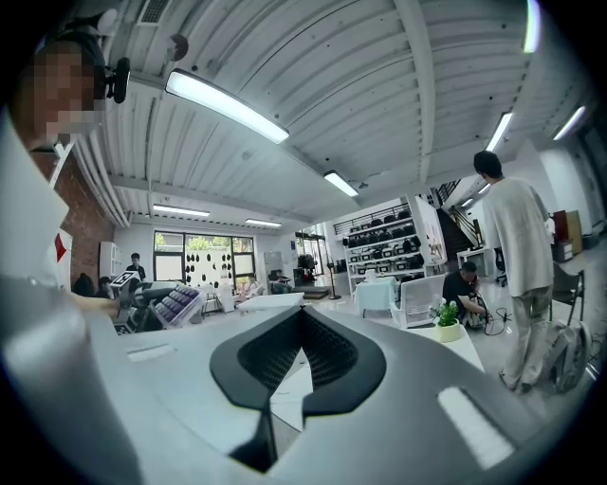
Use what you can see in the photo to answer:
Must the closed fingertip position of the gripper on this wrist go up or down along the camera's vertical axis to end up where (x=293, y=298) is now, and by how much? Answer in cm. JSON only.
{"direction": "down", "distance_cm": 73.5}

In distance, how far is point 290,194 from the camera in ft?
11.077

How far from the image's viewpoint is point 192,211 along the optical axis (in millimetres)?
2616

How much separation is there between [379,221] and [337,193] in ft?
4.575

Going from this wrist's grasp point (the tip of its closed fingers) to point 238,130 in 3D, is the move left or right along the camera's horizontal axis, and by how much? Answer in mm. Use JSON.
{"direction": "left", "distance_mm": 833}

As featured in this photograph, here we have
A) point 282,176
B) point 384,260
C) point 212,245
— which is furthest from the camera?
point 212,245

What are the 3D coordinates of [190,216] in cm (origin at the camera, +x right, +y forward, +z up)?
(-343.3, 356.1, 67.2)

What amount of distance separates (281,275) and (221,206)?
10.035ft

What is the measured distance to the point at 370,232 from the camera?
385.1 centimetres

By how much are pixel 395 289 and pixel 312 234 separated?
17.225 feet

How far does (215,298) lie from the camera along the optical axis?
376.4 centimetres

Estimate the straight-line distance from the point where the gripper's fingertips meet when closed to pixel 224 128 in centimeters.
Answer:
212.9

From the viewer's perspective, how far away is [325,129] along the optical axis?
1.655 metres

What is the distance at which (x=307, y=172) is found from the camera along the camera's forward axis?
8.584ft

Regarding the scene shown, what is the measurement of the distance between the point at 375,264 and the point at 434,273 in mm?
1734

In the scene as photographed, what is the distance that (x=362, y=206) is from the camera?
14.085 feet

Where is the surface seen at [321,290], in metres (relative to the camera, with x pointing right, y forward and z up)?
(0.558, 4.744, -1.767)

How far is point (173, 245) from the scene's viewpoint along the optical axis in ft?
11.440

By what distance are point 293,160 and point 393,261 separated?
10.961 feet

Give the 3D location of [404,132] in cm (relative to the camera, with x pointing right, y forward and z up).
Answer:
(155.0, 166.9, 168.2)

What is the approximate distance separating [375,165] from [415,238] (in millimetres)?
1916

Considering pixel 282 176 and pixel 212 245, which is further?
pixel 212 245

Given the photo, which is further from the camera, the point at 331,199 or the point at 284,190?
the point at 331,199

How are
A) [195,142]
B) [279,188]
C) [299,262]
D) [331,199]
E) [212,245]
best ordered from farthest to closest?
[299,262], [212,245], [331,199], [279,188], [195,142]

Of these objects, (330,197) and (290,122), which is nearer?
(290,122)

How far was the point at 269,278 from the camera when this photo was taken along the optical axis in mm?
4907

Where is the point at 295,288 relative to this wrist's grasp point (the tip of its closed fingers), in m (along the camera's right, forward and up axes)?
(-0.403, 5.419, -1.921)
